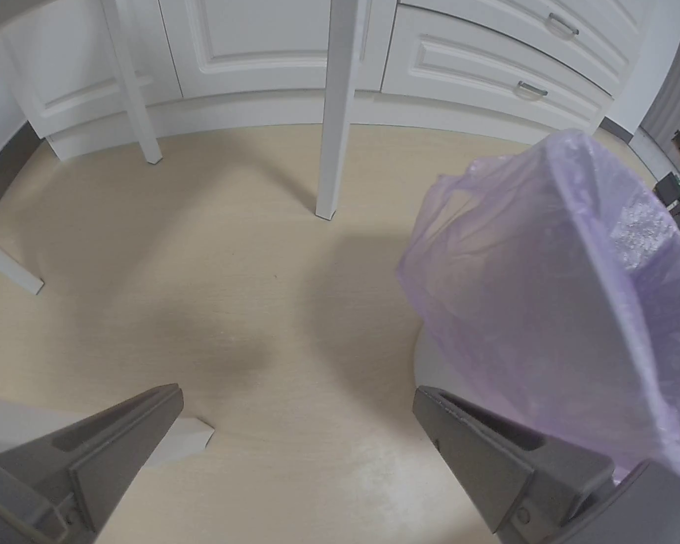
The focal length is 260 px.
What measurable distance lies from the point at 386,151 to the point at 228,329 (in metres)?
0.445

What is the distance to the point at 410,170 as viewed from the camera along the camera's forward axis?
47.3cm

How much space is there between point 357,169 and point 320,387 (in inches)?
14.44

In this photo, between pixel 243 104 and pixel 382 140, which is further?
pixel 382 140

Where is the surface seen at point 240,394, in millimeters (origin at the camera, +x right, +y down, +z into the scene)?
(-102, 131, 243)

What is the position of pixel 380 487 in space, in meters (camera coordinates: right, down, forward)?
(0.051, 0.220, 0.219)

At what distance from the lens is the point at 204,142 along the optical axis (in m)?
0.446

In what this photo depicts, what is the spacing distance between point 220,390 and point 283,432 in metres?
0.080

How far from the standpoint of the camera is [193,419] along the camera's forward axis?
21.4cm

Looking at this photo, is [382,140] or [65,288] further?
[382,140]

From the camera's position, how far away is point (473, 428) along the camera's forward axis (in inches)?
2.40

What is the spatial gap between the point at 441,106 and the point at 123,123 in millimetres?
724

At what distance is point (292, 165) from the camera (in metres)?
0.434

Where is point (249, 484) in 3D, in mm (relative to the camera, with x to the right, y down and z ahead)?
(-81, 215, 200)

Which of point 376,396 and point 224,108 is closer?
point 376,396

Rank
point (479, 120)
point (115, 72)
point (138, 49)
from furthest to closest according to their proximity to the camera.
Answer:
point (479, 120) → point (138, 49) → point (115, 72)

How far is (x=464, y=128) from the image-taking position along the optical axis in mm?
585

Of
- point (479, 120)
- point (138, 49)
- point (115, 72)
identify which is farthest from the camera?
point (479, 120)

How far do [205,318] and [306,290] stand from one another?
12.9 cm

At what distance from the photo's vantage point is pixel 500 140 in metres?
0.619

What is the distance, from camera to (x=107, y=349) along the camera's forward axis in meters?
0.230

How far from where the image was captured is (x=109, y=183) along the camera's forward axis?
0.361 meters

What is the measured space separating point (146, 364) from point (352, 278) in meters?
0.276
